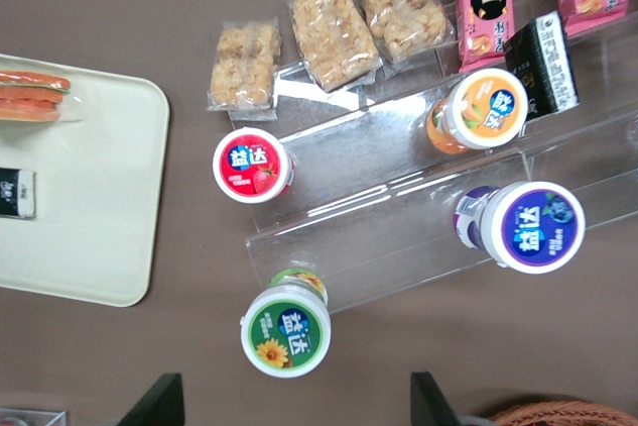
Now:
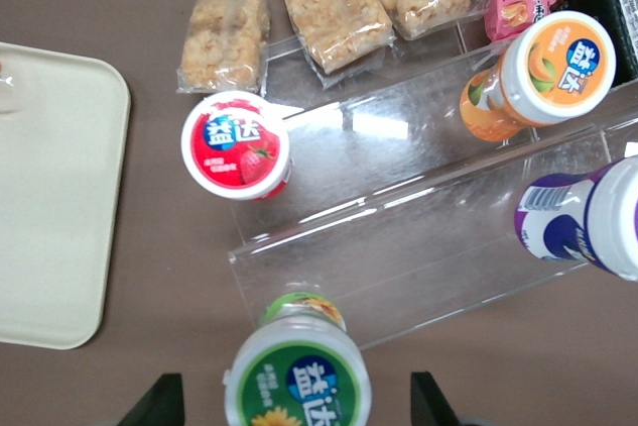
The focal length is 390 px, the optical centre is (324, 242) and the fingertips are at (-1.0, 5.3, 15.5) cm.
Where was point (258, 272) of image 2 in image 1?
[266, 253]
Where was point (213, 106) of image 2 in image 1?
[234, 139]
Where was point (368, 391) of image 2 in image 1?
[328, 331]
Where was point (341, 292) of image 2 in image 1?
[326, 269]
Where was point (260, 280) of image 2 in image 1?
[267, 259]
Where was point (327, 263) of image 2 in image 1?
[316, 248]
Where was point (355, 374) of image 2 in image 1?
[320, 321]
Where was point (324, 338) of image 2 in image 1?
[301, 298]
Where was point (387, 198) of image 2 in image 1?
[360, 201]
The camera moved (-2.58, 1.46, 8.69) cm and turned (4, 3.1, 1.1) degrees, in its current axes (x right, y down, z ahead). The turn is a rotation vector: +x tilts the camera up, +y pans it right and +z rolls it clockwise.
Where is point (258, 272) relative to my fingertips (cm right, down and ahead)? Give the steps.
In image 1: (266, 253)
Lens distortion: small
With the camera's turn undone = (266, 253) rotated by (-4, -3.1, -1.1) degrees = (244, 282)
Disparity in x = 244 - 258 = -14 px
Pixels from centre = 244 - 324 = -80 px
Depth = (focal length * move right - pixels from centre * move ahead) / disparity = (390 * (-2.58) - (-80) * 8.69) / (-14) = (-1006.2 - (-695.2)) / (-14) = -311 / (-14) = 22.2 cm
Right of the camera = (x - centre x) * depth / focal length = (258 - 324) * 22.2 / 390 = -3.8 cm
Down from the camera = (y - centre y) * depth / focal length = (272 - 242) * 22.2 / 390 = 1.7 cm
Offset = (right, down, depth) - fingertips = (-3.8, 1.7, 22.2) - (-1.0, 5.3, 15.5) = (-2.8, -3.6, 6.7) cm
Between the fingers? no
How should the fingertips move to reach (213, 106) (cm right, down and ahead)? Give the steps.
In image 1: (234, 139)
Lens distortion: small
With the camera's turn undone = (234, 139) rotated by (-4, -3.1, -1.1) degrees = (211, 168)
Disparity in y = 168 - 106 = 62 px
Pixels from centre = 168 - 242 = -74 px
Depth = (focal length * move down - pixels from centre * move ahead) / disparity = (390 * 1.46 - (-74) * 8.69) / 62 = (569.4 - (-643.06)) / 62 = 1212.46 / 62 = 19.6 cm
Right of the camera = (x - centre x) * depth / focal length = (213 - 324) * 19.6 / 390 = -5.6 cm
Down from the camera = (y - centre y) * depth / focal length = (106 - 242) * 19.6 / 390 = -6.8 cm
Offset = (right, down, depth) - fingertips = (-5.6, -6.8, 19.6) - (-1.0, 5.3, 15.5) = (-4.6, -12.1, 4.1) cm
Between the fingers? no
